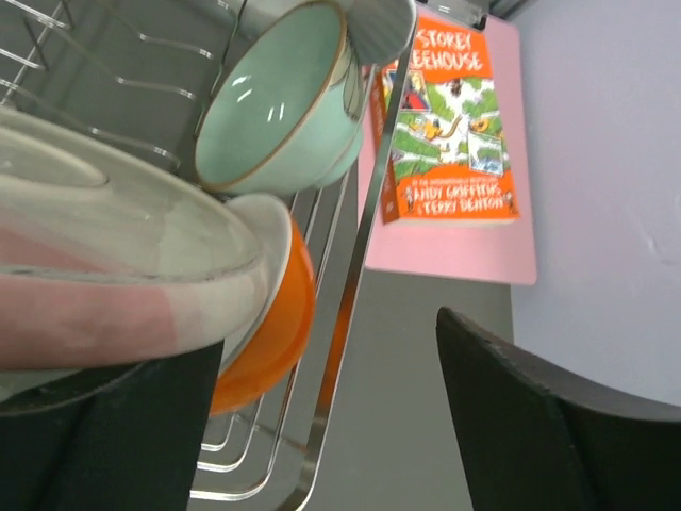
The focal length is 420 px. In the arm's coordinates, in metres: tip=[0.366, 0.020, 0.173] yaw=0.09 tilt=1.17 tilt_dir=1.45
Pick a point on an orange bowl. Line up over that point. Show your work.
Orange bowl: at (275, 348)
Where the gripper would land: (295, 323)
Error right in the image ≈ -0.007 m
Error up in the image ≈ -0.010 m
Image right, in the arm's axes = (cos(yaw), sin(yaw)) = (cos(0.09), sin(0.09)) = (0.996, 0.090)
Image up, in the arm's axes = (-sin(yaw), cos(yaw)) = (-0.090, 0.996)
Move = error right * image right + error up * image up = -0.007 * (0.996, 0.090) + (-0.010) * (-0.090, 0.996) = (-0.006, -0.011) m
Target = tip + move = (0.366, 0.020) + (-0.006, -0.011) = (0.360, 0.009) m
Length of the move = sqrt((-0.006)^2 + (-0.011)^2) = 0.013 m
Lined up already (within 0.02 m)? 0.013 < 0.02, so yes
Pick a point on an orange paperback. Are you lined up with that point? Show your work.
Orange paperback: at (450, 172)
Where the gripper would land: (295, 323)
Error right in the image ≈ 0.175 m
Error up in the image ≈ 0.149 m
Image right, in the arm's axes = (cos(yaw), sin(yaw)) = (cos(0.09), sin(0.09)) = (0.996, 0.090)
Image up, in the arm's axes = (-sin(yaw), cos(yaw)) = (-0.090, 0.996)
Move = error right * image right + error up * image up = 0.175 * (0.996, 0.090) + 0.149 * (-0.090, 0.996) = (0.161, 0.164) m
Target = tip + move = (0.366, 0.020) + (0.161, 0.164) = (0.527, 0.184) m
Length of the move = sqrt(0.161^2 + 0.164^2) = 0.230 m
Lined up (within 0.02 m)? 0.230 >= 0.02, so no
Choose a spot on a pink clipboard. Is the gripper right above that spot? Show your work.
Pink clipboard: at (495, 254)
Where the gripper would land: (295, 323)
Error right in the image ≈ 0.256 m
Error up in the image ≈ 0.092 m
Image right, in the arm's axes = (cos(yaw), sin(yaw)) = (cos(0.09), sin(0.09)) = (0.996, 0.090)
Image up, in the arm's axes = (-sin(yaw), cos(yaw)) = (-0.090, 0.996)
Move = error right * image right + error up * image up = 0.256 * (0.996, 0.090) + 0.092 * (-0.090, 0.996) = (0.247, 0.115) m
Target = tip + move = (0.366, 0.020) + (0.247, 0.115) = (0.613, 0.135) m
Length of the move = sqrt(0.247^2 + 0.115^2) = 0.272 m
Lined up (within 0.02 m)? 0.272 >= 0.02, so no
